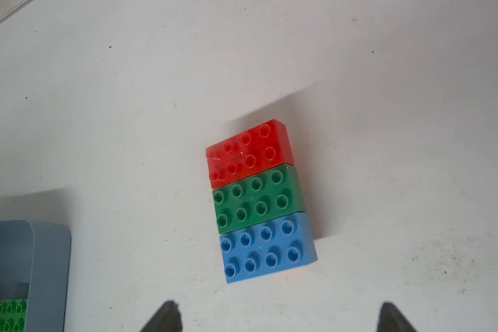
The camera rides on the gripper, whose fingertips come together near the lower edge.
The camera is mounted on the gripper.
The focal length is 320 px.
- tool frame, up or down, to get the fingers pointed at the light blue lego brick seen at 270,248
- Down
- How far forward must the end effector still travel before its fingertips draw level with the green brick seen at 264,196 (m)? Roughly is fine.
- Around 0.12 m
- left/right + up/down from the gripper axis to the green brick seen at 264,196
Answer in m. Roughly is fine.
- 0.01 m left / 0.05 m down
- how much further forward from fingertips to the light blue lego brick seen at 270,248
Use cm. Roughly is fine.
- Around 10 cm
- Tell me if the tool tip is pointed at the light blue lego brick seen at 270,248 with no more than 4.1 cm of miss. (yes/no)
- No
